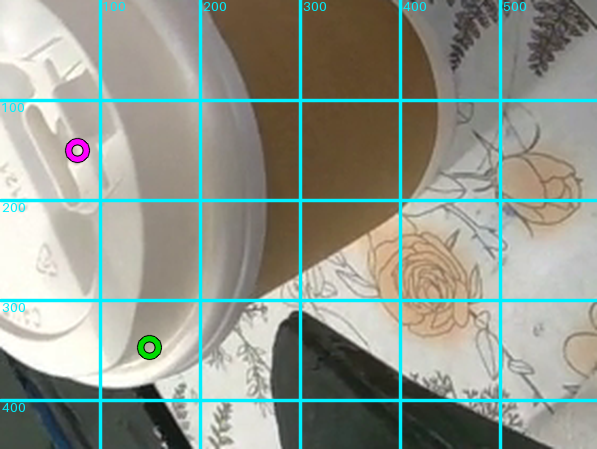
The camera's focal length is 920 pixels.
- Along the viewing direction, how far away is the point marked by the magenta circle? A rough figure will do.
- Approx. 15 cm.
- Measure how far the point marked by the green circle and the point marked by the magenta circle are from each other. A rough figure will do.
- Approx. 4 cm.
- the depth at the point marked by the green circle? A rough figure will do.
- Approx. 16 cm.
